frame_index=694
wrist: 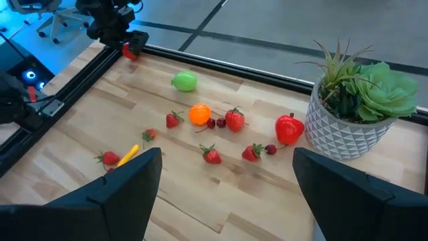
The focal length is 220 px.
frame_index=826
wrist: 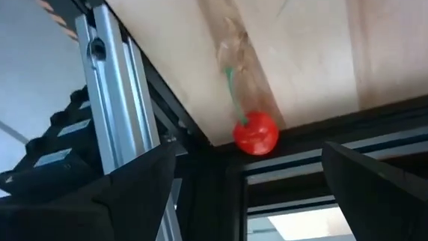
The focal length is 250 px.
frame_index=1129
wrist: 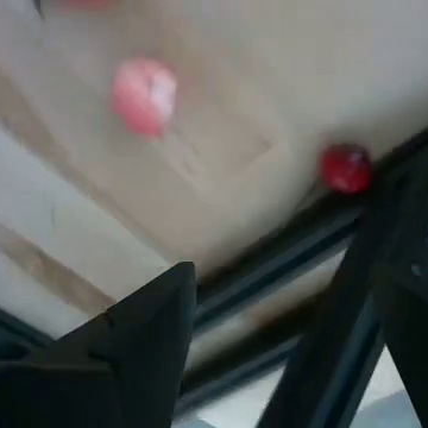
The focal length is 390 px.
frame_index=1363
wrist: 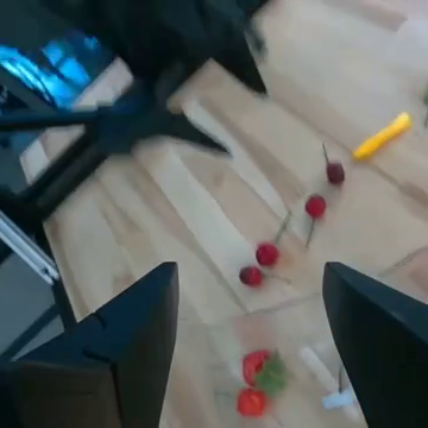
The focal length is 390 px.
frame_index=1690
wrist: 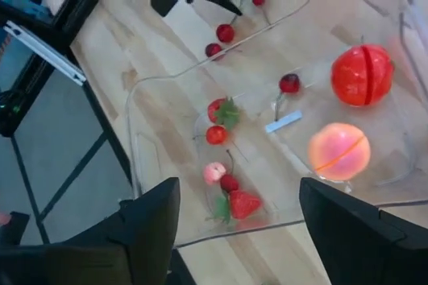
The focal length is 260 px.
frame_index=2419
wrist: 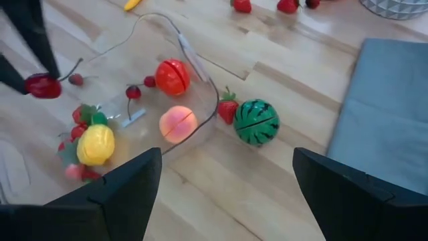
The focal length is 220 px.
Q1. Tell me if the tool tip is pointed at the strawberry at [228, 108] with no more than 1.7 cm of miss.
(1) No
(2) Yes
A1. 1

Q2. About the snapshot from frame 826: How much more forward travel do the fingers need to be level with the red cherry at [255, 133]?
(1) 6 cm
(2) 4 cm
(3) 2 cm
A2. 2

